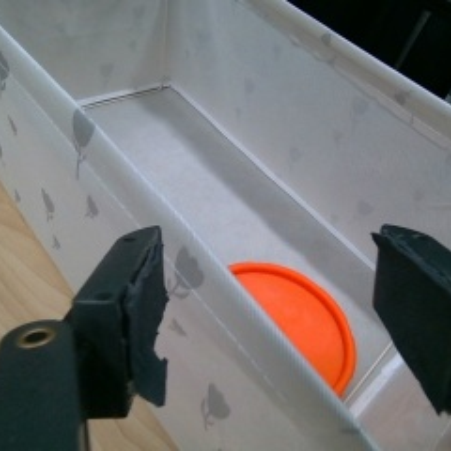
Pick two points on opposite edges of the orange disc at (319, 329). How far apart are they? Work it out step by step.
Physical span ≈ 12.0 cm
Edges: (263, 264), (354, 369)
Apparent span = sqrt((354 - 263)^2 + (369 - 264)^2) = 139 px
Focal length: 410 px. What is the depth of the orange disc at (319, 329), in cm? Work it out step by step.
Distance = focal length * physical span / apparent span = 410 * 12.0 / 139 = 35.4 cm
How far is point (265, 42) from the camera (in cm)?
44.2
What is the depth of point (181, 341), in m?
0.207
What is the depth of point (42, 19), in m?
0.411
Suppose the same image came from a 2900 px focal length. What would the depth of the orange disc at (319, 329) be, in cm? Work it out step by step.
Distance = focal length * physical span / apparent span = 2900 * 12.0 / 139 = 250.4 cm
